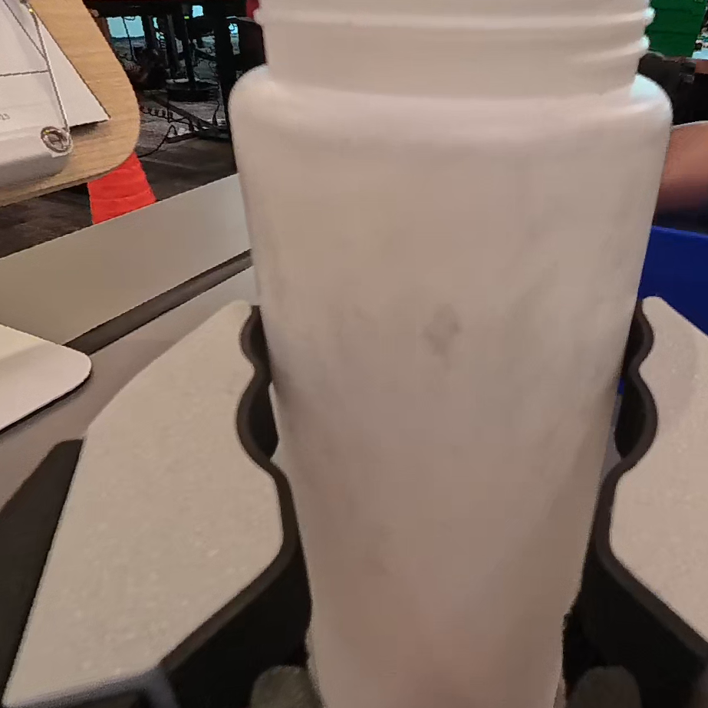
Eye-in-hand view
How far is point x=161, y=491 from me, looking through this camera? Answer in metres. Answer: Roughly 0.085 metres.
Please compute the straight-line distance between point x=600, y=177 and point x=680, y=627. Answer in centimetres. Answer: I get 5.7 centimetres.
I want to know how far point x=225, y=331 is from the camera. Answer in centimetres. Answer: 11.7 centimetres, roughly.
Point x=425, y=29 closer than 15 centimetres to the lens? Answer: yes
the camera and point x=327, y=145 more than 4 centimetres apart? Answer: yes
